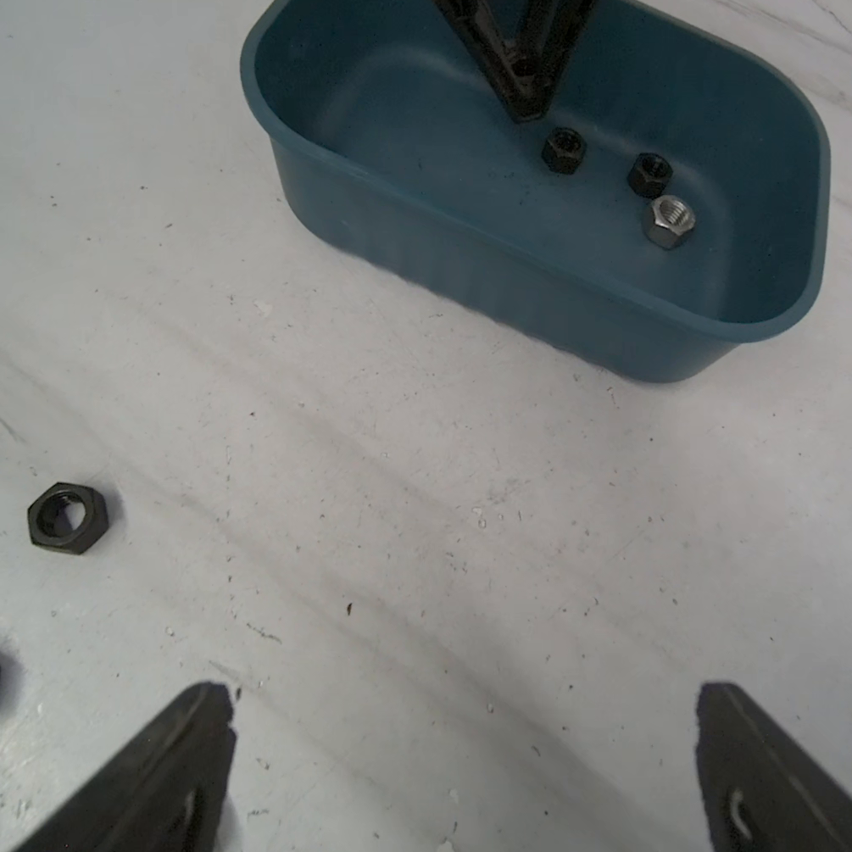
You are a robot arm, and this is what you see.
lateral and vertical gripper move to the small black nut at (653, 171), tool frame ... right 10 cm, up 5 cm
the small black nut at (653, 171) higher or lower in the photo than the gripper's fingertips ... higher
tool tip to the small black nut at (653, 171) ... 30 cm
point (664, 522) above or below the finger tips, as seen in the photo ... above
